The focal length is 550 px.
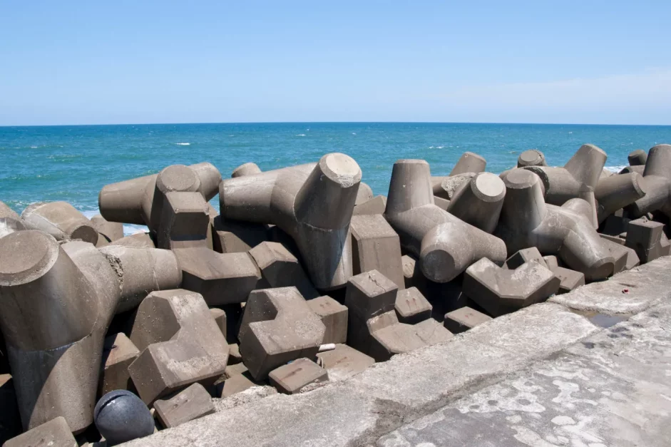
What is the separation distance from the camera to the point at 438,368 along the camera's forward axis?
270cm

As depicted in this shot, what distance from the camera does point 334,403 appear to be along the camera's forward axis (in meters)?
2.34

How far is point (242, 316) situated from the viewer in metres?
3.44

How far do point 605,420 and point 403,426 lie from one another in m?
0.85

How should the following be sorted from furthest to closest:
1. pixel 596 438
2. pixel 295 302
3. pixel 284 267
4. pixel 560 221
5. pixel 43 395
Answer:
pixel 560 221 → pixel 284 267 → pixel 295 302 → pixel 43 395 → pixel 596 438

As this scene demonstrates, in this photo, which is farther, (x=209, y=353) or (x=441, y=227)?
(x=441, y=227)

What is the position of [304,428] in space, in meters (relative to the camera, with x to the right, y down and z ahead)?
(-0.12, 0.79, 2.14)

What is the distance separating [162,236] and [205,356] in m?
1.36

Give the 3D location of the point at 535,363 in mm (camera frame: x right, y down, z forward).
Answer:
(1006, 705, 2781)

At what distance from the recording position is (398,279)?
4078 millimetres

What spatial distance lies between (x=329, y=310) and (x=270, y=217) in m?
1.10

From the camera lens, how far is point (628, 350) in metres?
2.99

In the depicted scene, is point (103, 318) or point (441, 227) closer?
point (103, 318)

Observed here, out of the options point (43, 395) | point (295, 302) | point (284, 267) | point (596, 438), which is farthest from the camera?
point (284, 267)

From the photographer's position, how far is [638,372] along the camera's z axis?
2740 mm

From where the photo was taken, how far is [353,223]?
420 centimetres

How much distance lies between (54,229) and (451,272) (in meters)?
3.18

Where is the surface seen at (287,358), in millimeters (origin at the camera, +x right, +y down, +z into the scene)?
(-245, 685, 2803)

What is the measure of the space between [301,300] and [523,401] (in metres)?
1.35

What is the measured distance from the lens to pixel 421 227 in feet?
14.8

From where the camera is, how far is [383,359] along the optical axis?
127 inches

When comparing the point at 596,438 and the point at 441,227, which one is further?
the point at 441,227

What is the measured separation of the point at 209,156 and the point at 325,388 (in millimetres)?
29937
